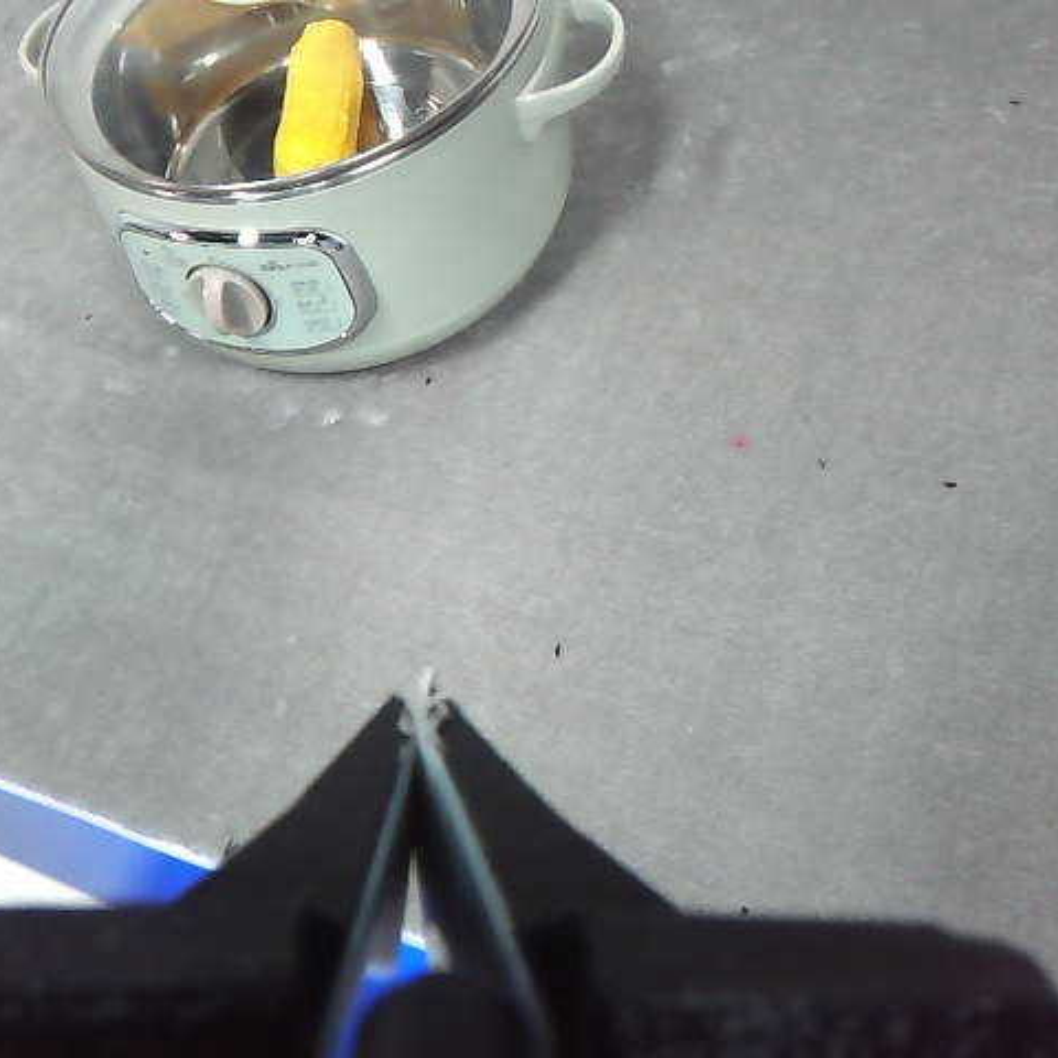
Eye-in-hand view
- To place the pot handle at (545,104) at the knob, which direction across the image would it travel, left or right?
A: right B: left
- B
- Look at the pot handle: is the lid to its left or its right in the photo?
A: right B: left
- B
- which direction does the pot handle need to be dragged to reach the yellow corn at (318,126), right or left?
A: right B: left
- B
